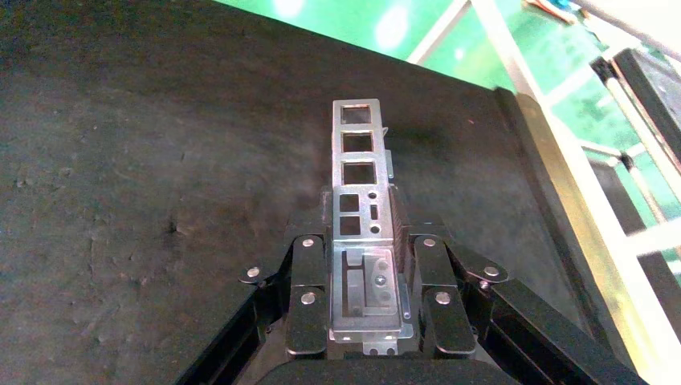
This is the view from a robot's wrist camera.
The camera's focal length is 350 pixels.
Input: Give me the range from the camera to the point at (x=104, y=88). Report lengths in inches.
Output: 7.1 in
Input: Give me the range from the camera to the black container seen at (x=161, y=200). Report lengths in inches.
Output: 6.7 in
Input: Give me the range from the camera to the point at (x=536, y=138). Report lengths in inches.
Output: 13.7 in
